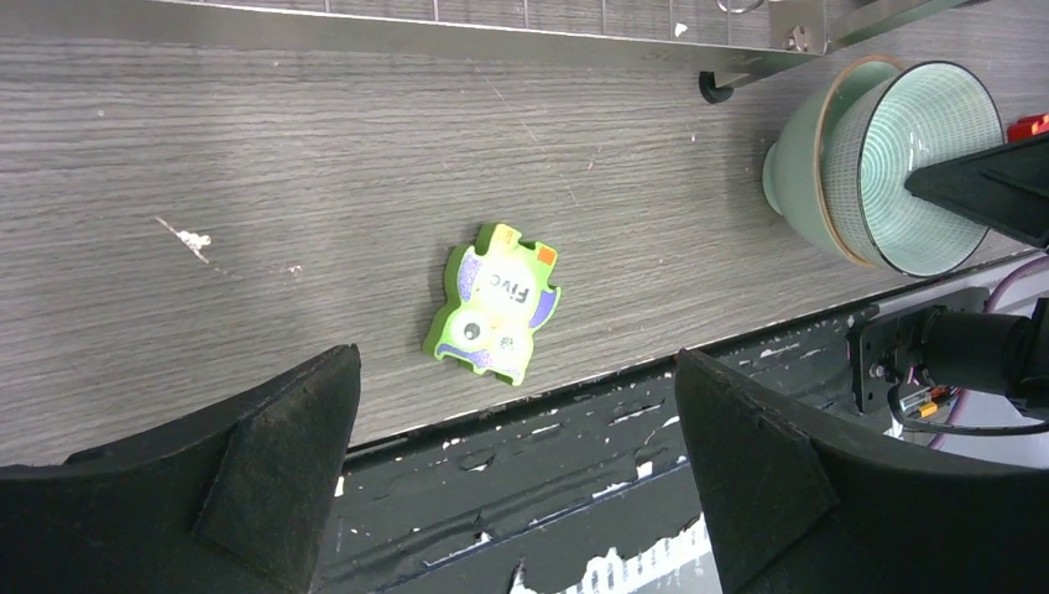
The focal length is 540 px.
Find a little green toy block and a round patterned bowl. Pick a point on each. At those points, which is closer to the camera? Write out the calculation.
Little green toy block: at (504, 297), depth ~ 25.1 cm
Round patterned bowl: at (923, 120), depth ~ 30.3 cm
Comparison: 25.1 < 30.3
Answer: little green toy block
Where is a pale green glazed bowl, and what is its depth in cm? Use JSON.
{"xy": [792, 185], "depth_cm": 30.9}
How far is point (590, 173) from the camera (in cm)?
29.0
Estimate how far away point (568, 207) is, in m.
0.285
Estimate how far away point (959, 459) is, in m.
0.071
